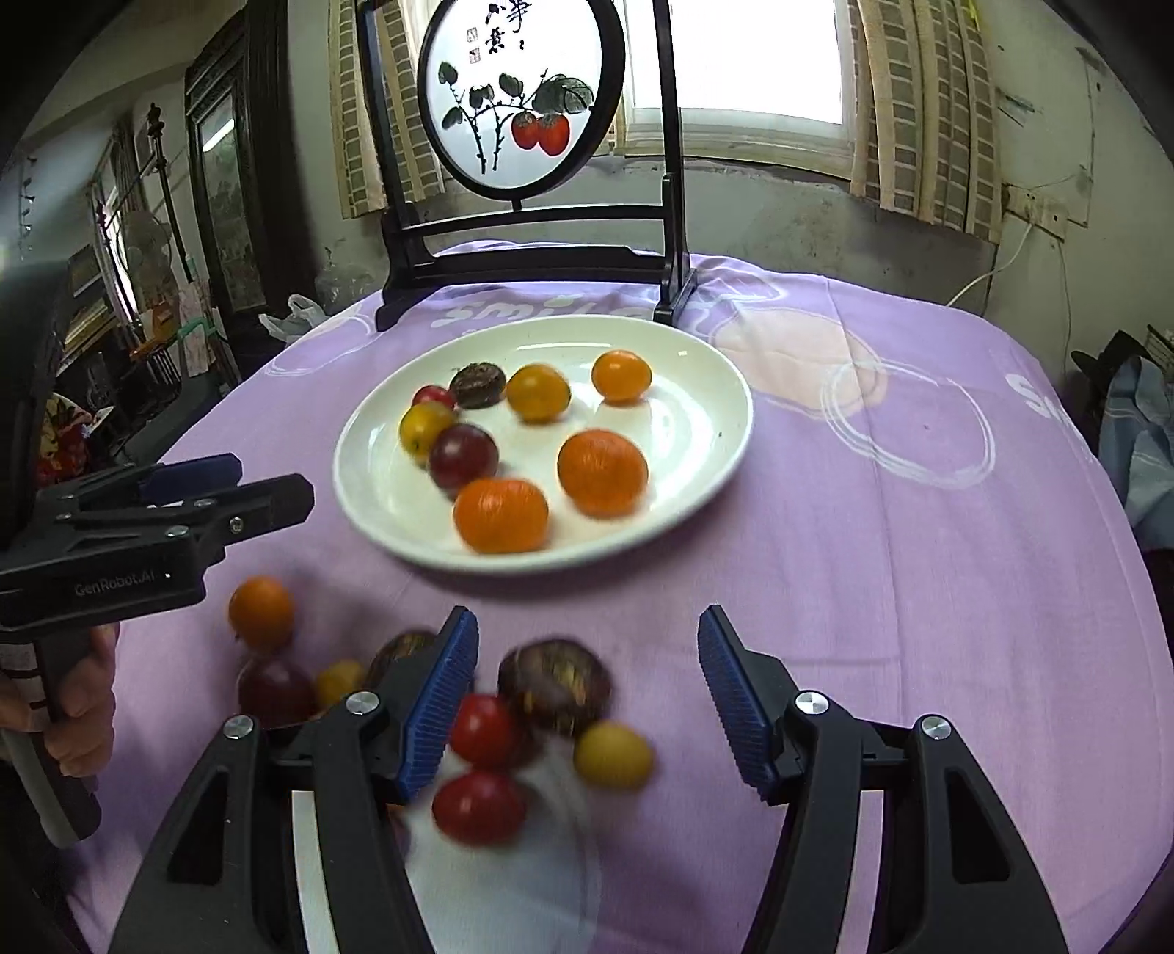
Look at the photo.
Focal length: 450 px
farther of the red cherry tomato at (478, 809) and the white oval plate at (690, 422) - The white oval plate
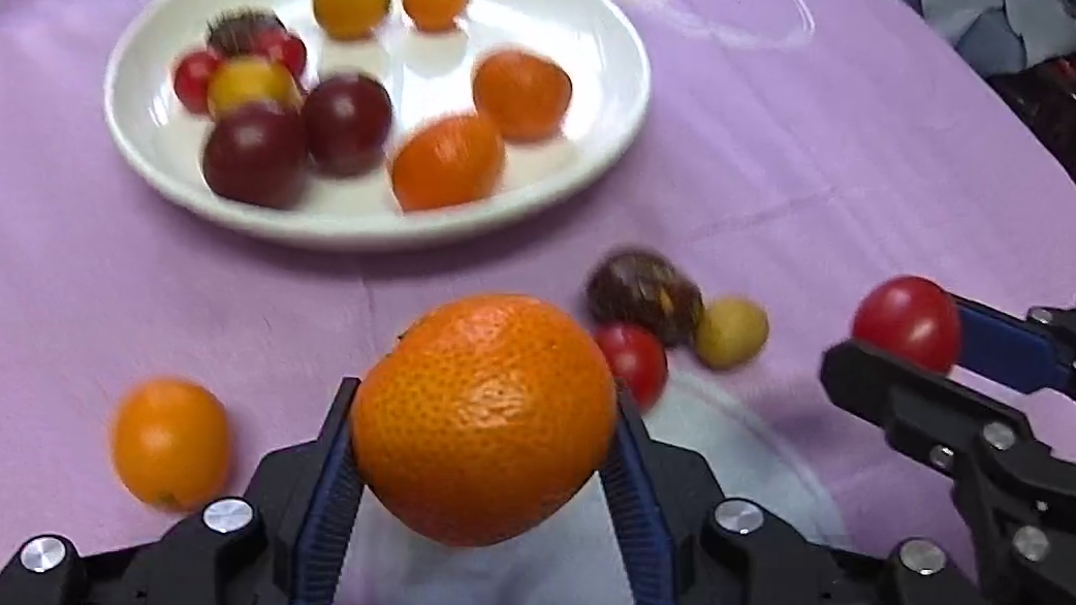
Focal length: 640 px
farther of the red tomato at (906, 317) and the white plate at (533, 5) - The white plate
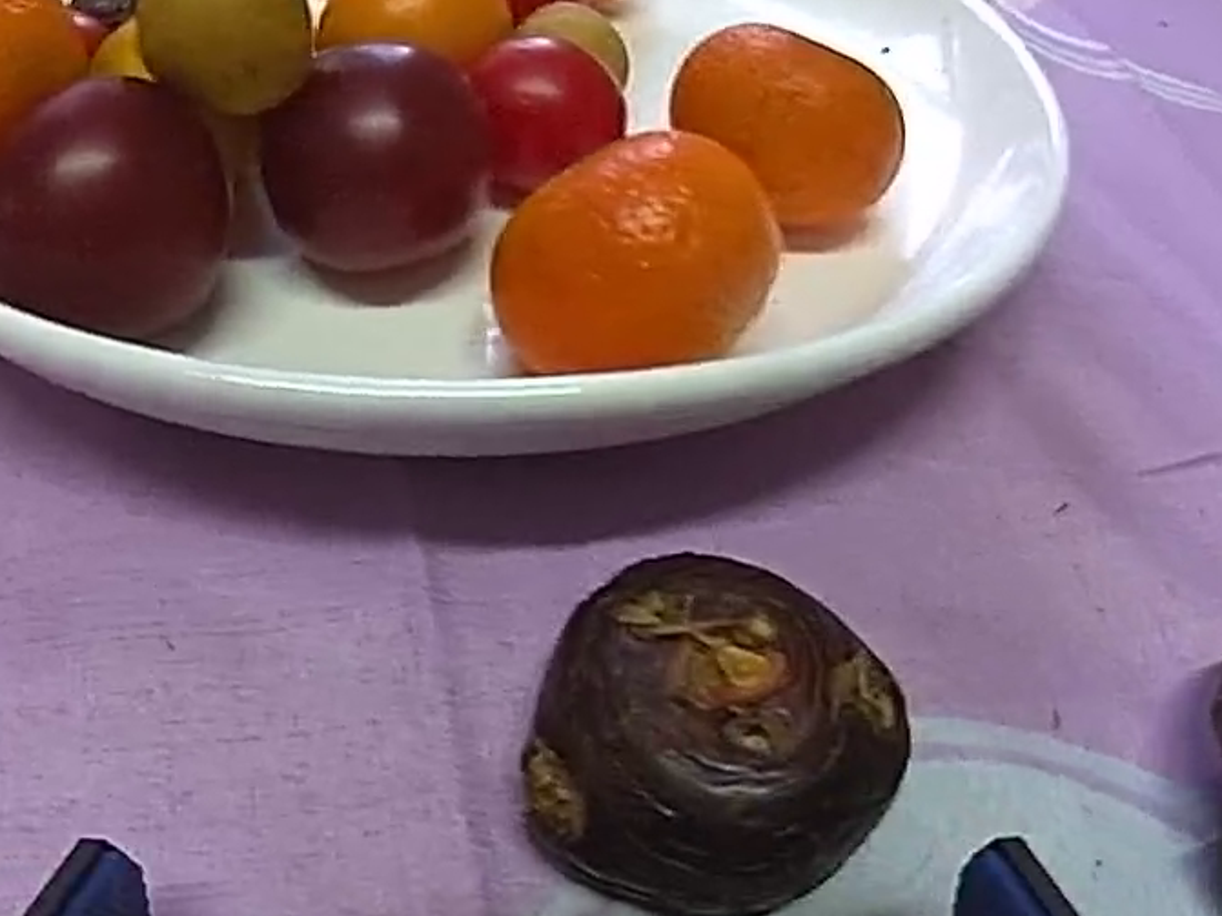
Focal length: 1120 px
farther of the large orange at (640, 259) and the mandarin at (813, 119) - The mandarin
